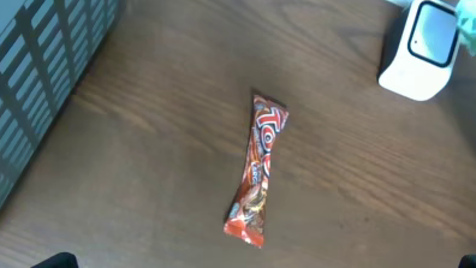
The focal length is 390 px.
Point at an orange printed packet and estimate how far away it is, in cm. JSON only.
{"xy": [243, 226], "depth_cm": 45.4}
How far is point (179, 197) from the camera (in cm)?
45.6
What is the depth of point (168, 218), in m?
0.446
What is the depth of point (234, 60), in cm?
53.3
